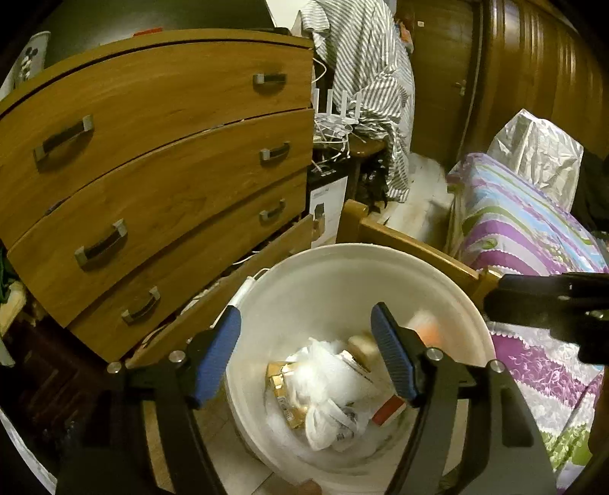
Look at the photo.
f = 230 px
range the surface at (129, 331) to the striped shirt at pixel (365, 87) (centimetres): 131.9
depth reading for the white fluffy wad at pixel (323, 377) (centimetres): 27.9
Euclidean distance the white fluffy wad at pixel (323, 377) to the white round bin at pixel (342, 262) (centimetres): 15.6
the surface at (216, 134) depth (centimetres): 38.0
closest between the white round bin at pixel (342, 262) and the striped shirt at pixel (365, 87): white round bin
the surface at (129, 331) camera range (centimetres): 37.6
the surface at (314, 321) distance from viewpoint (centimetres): 30.5
